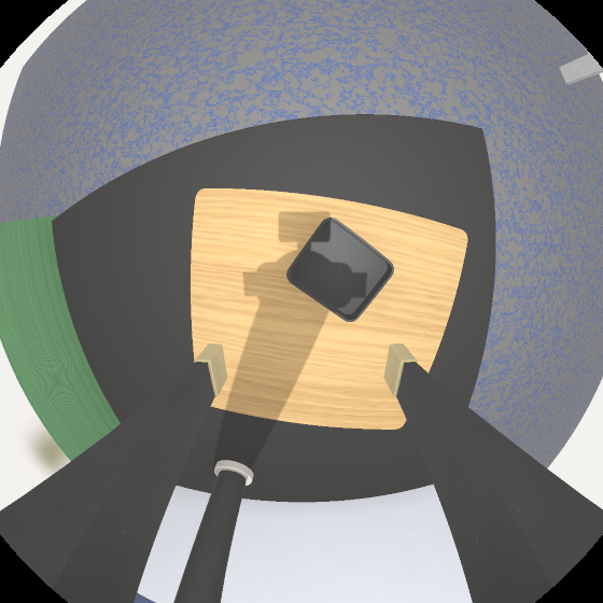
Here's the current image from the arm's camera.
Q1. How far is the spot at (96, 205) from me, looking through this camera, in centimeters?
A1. Roughly 27.2 centimeters

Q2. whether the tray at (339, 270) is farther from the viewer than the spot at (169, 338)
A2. No

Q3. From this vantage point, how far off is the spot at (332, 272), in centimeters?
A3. Roughly 28.5 centimeters

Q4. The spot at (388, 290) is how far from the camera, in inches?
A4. Roughly 11.4 inches

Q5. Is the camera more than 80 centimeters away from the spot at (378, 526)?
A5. No

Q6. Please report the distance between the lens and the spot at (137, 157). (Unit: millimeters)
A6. Roughly 1016 millimeters

